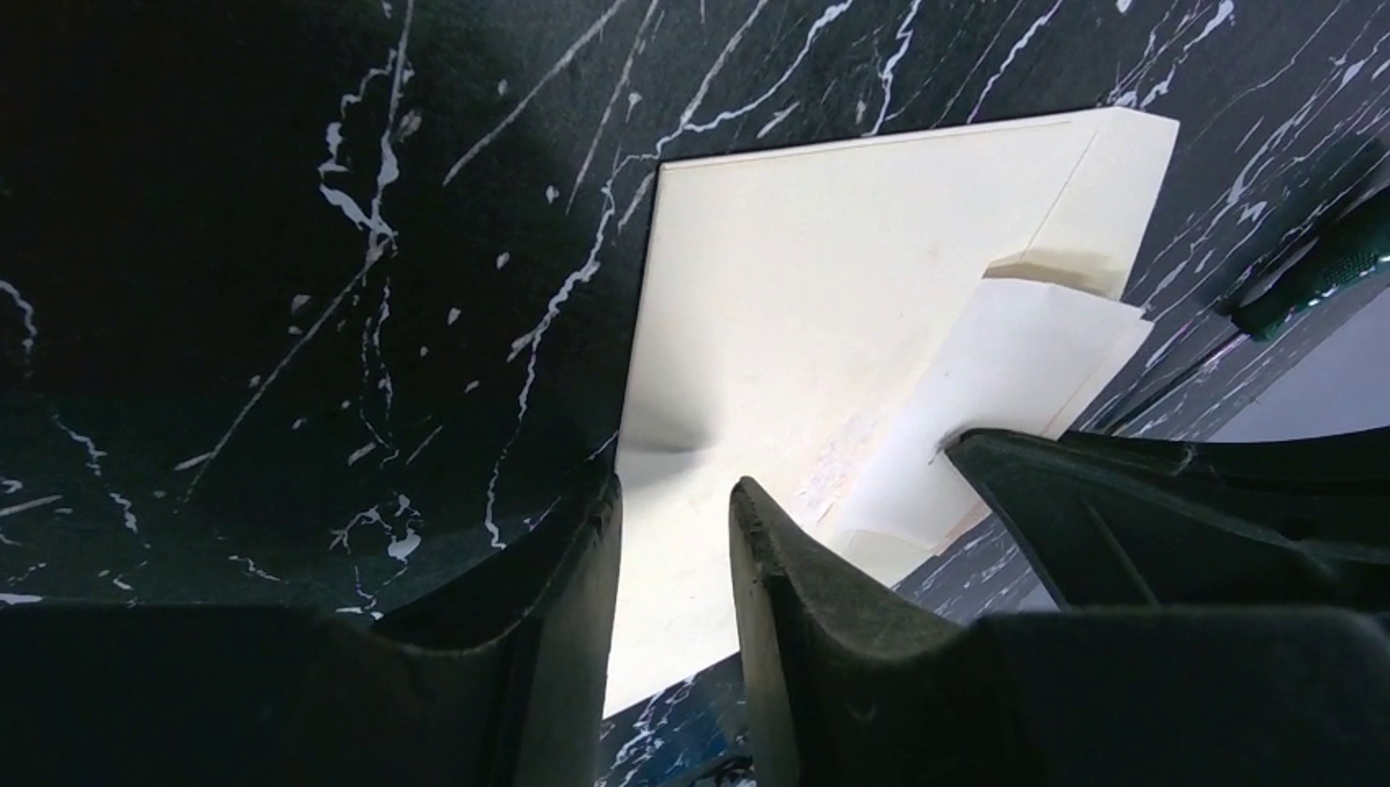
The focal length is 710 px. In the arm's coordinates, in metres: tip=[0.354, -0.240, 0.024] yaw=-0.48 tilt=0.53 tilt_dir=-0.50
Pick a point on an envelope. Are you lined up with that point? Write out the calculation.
Envelope: at (826, 245)
Going straight down, the gripper lands at: (656, 462)
Error right in the image ~ 0.036 m
Error up in the image ~ 0.045 m
Image right, in the arm's axes = (cos(yaw), sin(yaw)) = (cos(-0.48), sin(-0.48)) = (0.887, -0.462)
Image up, in the arm's axes = (-sin(yaw), cos(yaw)) = (0.462, 0.887)
Move = error right * image right + error up * image up = 0.036 * (0.887, -0.462) + 0.045 * (0.462, 0.887) = (0.053, 0.023) m
New position = tip + move = (0.354, -0.240) + (0.053, 0.023) = (0.407, -0.217) m
Length of the move = sqrt(0.053**2 + 0.023**2) = 0.058 m
Lined up (within 0.02 m)? 0.058 >= 0.02, so no
